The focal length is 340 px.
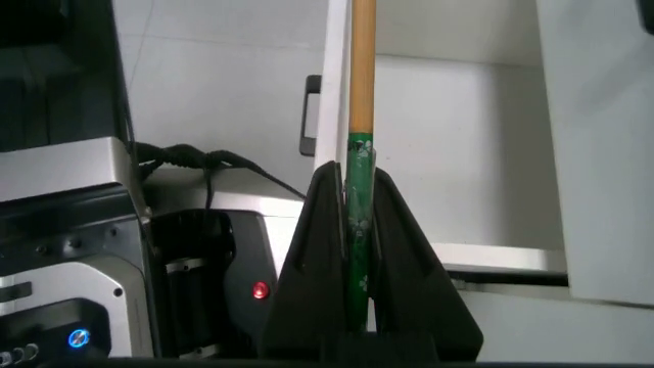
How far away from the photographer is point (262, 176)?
0.612 metres

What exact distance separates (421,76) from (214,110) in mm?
585

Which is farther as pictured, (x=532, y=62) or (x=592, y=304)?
(x=532, y=62)

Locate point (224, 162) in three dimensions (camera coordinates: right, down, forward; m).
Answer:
(-0.192, -0.036, 0.636)

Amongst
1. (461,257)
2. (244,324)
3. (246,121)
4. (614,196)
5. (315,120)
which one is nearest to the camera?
(614,196)

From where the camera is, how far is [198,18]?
0.972 m

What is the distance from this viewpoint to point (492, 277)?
0.341 meters

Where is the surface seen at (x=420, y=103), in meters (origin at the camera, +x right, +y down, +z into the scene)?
(0.138, -0.112, 0.485)

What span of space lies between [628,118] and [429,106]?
0.287 m

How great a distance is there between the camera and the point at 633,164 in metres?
0.203

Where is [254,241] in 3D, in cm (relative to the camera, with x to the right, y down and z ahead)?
(-11.8, 10.2, 56.3)

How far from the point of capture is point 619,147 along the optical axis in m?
0.213

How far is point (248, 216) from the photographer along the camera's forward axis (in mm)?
579

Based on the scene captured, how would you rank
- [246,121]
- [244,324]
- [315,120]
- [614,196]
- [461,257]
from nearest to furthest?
1. [614,196]
2. [461,257]
3. [315,120]
4. [244,324]
5. [246,121]

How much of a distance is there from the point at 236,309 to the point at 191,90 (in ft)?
2.041

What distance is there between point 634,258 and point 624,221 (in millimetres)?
23

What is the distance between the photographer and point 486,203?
444mm

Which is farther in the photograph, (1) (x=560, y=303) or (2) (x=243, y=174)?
(2) (x=243, y=174)

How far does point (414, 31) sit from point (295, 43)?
557 millimetres

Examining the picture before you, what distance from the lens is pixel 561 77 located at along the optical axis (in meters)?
0.270

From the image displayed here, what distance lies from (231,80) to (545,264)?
840mm

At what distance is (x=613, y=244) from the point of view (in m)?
0.213
